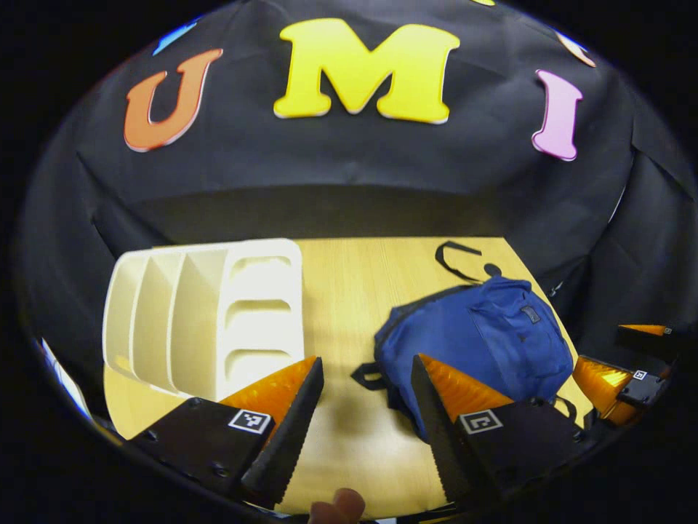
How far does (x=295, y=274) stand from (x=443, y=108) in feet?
1.40

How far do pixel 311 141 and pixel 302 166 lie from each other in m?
0.06

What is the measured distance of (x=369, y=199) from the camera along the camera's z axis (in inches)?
19.54

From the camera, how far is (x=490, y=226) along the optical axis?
22.81 inches

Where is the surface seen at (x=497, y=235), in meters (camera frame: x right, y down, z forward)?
(0.464, -0.098, 0.615)

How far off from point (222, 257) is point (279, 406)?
270 millimetres

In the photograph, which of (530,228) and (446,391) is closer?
(446,391)

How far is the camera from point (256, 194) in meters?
0.47

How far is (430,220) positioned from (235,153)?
1.622 ft

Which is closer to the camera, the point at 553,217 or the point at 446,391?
the point at 446,391

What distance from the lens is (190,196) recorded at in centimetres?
45.1

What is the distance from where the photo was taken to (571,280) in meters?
0.49

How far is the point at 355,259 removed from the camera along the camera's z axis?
54.5 centimetres

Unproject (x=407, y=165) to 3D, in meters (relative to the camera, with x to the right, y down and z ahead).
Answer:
(0.116, -0.228, 0.430)

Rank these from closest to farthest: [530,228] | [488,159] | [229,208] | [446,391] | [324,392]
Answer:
[446,391] < [324,392] < [488,159] < [229,208] < [530,228]

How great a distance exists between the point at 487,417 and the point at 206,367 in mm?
420

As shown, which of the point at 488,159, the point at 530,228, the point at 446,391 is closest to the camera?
the point at 446,391

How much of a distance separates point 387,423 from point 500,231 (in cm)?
65.8

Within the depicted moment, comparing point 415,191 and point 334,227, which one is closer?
point 415,191

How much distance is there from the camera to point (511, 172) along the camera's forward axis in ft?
1.34

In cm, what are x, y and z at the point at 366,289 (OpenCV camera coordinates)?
(3.5, 6.5, 48.1)

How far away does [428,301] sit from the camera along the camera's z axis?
0.37 metres

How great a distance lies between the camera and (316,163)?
42.8cm
